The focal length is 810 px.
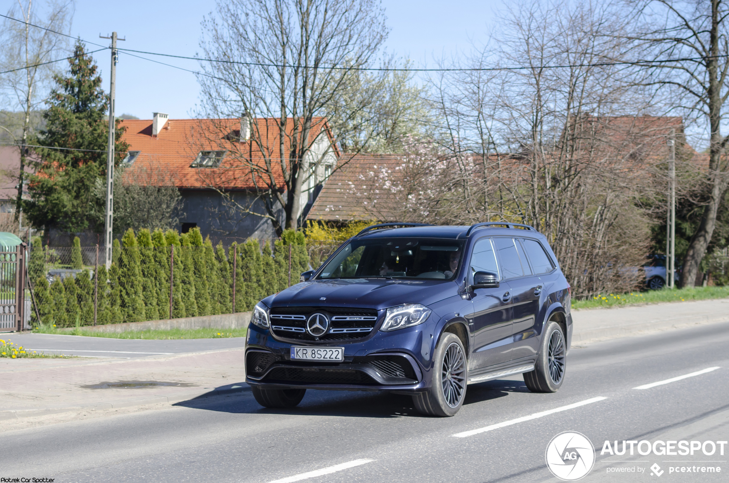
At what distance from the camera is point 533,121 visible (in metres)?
20.7

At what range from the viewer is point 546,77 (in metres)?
20.7

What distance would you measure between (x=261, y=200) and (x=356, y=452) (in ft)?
131

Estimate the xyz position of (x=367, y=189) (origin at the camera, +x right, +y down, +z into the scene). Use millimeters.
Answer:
(122, -2115, 32750)

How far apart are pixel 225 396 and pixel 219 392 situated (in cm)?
17

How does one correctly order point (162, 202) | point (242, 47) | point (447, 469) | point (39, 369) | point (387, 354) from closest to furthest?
point (447, 469) → point (387, 354) → point (39, 369) → point (242, 47) → point (162, 202)

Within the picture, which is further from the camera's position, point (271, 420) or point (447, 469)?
point (271, 420)

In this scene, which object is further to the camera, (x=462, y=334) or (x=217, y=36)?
(x=217, y=36)

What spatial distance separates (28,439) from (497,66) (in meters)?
16.7

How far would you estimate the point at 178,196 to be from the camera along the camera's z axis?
46.9 meters

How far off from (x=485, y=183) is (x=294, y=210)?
18042 millimetres

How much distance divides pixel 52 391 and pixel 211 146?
27405 millimetres

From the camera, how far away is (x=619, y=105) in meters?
20.6

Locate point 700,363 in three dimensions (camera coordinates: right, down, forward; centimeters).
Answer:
(519, 189, 1244)

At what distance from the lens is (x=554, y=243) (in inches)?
864

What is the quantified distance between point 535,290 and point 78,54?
40828mm

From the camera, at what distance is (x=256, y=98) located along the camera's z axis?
111 feet

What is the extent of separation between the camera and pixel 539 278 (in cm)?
952

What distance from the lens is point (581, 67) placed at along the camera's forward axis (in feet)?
68.3

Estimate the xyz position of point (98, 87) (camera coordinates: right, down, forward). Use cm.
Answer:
(-1710, -990, 5188)

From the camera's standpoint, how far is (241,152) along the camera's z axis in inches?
1439

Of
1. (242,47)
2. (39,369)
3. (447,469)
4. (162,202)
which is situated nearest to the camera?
(447,469)
